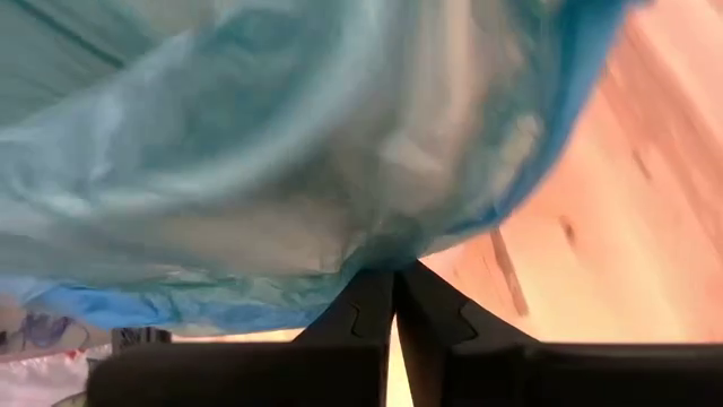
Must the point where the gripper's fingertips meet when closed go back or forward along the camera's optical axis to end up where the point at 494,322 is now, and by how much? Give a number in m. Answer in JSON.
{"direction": "back", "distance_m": 0.045}

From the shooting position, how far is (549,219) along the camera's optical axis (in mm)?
298

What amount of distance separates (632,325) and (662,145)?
0.141m

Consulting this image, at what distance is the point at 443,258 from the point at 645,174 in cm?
17.0

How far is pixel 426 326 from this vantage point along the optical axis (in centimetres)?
7.2

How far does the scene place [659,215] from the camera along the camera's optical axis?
272 mm

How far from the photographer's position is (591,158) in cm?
29.9

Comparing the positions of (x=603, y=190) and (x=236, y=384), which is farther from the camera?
(x=603, y=190)

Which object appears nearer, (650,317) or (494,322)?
(494,322)

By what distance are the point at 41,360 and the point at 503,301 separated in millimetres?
1153

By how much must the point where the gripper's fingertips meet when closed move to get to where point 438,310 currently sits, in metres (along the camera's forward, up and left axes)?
(-0.039, -0.001, -0.004)

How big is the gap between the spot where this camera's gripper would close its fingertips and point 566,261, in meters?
0.232

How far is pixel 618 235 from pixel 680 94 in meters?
0.126

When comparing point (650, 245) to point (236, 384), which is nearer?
point (236, 384)

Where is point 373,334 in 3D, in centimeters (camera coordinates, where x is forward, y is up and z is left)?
(6.0, -2.1, -0.2)

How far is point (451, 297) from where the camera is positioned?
0.243 ft

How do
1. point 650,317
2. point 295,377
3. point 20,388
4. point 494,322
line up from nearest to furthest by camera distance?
point 295,377
point 494,322
point 650,317
point 20,388

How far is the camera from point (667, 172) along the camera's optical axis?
0.278 meters

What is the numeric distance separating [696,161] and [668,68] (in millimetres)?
82

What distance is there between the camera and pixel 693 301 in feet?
0.829

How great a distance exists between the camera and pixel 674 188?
273 mm

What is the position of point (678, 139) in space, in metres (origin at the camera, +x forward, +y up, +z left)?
(0.281, 0.053, -0.244)

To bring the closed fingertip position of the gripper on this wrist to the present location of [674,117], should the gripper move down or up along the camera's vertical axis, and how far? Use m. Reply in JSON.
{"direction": "up", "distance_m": 0.090}

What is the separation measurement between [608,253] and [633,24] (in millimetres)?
204

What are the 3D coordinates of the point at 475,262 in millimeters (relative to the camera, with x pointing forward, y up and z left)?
(308, -47, -94)

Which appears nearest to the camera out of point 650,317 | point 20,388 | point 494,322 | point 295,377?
point 295,377

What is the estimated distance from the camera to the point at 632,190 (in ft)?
0.927
